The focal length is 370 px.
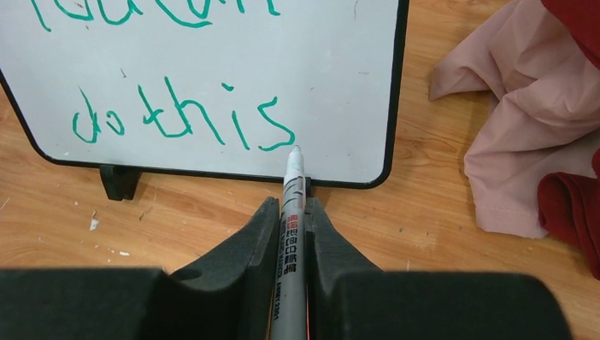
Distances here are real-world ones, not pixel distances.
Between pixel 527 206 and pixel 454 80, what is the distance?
0.11m

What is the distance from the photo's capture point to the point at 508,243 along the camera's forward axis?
271 millimetres

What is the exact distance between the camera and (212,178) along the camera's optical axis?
1.054 ft

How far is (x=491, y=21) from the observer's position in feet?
0.96

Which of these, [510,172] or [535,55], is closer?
[535,55]

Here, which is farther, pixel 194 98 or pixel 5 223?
pixel 5 223

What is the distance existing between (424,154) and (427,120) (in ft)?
0.11

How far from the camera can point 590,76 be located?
0.19 m

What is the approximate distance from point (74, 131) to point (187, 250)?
131 mm

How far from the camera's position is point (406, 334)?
0.100 ft

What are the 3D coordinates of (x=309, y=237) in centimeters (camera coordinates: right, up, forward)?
(0.3, -1.9, 10.4)

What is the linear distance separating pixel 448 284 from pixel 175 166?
28.6 centimetres

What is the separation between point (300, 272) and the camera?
0.10 m

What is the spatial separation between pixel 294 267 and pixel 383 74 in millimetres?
158

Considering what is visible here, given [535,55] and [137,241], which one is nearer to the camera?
[535,55]

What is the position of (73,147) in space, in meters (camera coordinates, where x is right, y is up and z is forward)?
(-0.185, 0.019, 0.304)

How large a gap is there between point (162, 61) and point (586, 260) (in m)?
0.33

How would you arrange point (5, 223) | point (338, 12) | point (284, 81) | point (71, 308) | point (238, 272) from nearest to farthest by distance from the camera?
point (71, 308) → point (238, 272) → point (338, 12) → point (284, 81) → point (5, 223)

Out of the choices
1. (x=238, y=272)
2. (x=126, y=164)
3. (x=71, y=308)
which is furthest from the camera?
(x=126, y=164)

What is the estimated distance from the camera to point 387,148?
0.26 metres

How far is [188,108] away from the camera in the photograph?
26.4 cm

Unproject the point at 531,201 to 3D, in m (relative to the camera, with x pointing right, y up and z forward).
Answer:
(0.170, -0.023, 0.264)

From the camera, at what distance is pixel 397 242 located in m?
0.28
